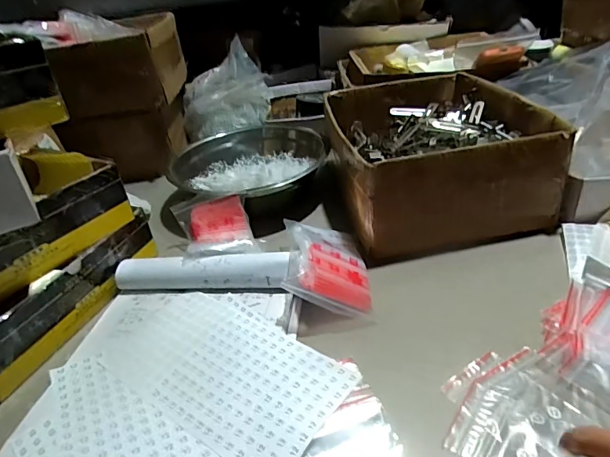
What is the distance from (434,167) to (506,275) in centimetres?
14.6

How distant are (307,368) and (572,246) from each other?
1.119 feet

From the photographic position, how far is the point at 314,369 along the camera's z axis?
0.404m

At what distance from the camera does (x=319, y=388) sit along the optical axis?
0.384m

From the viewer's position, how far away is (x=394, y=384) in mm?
390

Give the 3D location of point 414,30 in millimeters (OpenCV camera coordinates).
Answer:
(227, -410, 928)

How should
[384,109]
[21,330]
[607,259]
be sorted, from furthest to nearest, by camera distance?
[384,109], [607,259], [21,330]

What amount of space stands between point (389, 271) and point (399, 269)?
0.013 meters

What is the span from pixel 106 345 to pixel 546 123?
0.574 m

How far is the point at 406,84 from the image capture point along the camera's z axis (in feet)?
2.428

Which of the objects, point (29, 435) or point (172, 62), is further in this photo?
point (172, 62)

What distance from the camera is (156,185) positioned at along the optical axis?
31.86 inches

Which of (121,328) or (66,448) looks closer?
(66,448)

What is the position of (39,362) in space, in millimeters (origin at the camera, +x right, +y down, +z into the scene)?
(-267, 135, 453)

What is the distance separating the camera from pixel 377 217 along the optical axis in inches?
20.29

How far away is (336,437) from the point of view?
0.350 metres

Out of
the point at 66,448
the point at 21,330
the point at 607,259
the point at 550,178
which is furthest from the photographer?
the point at 550,178

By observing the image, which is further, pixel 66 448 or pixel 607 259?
pixel 607 259

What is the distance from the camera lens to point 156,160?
0.832m

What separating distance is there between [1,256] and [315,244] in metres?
0.305

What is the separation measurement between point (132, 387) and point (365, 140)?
1.727 feet

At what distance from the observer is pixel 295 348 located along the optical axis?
43.0 cm

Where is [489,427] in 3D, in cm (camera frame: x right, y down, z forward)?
(14.3, 15.5, 35.0)
